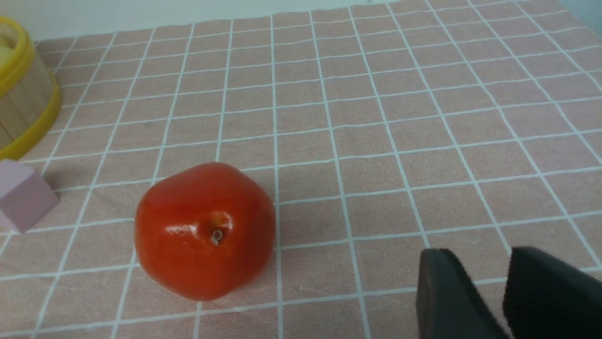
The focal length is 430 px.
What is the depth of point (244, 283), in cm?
23.5
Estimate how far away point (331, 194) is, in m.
0.31
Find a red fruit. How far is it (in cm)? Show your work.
Position in the image: (204, 231)
Opposite edges: (140, 264), (270, 199)
Size in pixels = √((270 − 140)² + (264 − 199)²) = 145 px
True size ≈ 7.7 cm
Distance from the camera = focal length × true size ÷ size in pixels = 430 × 7.7 ÷ 145 = 22.8 cm
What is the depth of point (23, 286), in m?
0.27
